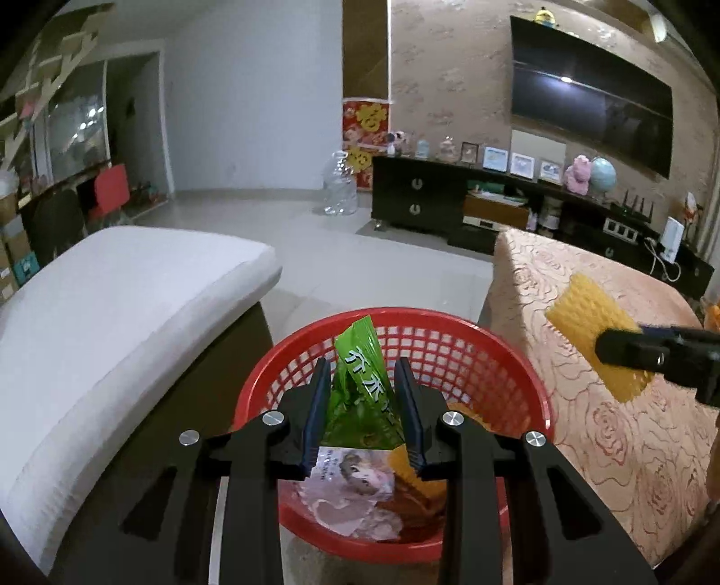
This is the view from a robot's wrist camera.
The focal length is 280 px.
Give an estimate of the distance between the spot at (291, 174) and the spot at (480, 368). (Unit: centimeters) 224.7 cm.
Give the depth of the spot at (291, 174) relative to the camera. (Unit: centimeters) 207.1 cm.
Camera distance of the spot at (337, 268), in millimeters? 1234 mm.
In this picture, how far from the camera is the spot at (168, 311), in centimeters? 29.6 cm.
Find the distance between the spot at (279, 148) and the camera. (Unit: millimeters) 1969 mm.
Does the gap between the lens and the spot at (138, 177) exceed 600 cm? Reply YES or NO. NO.
